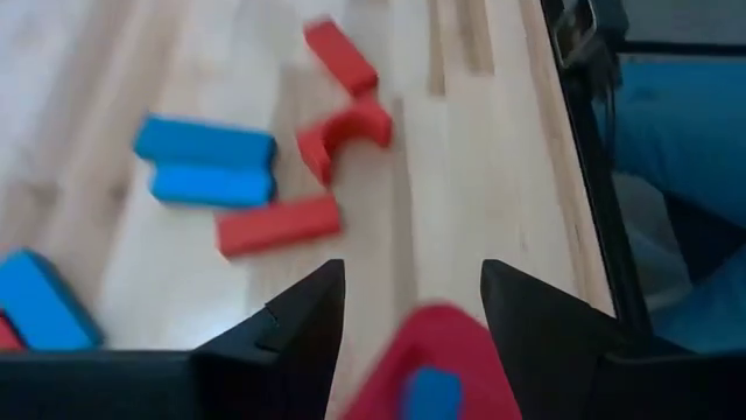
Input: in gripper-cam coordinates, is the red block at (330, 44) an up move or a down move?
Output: up
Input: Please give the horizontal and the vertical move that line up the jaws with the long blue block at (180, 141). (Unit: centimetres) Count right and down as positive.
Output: -14.1, -1.5
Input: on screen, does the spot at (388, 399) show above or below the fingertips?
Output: below
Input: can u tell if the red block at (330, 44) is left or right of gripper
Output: left
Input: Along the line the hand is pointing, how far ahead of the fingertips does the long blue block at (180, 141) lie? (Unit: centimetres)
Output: 15.3
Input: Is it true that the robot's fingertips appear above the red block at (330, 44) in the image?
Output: no
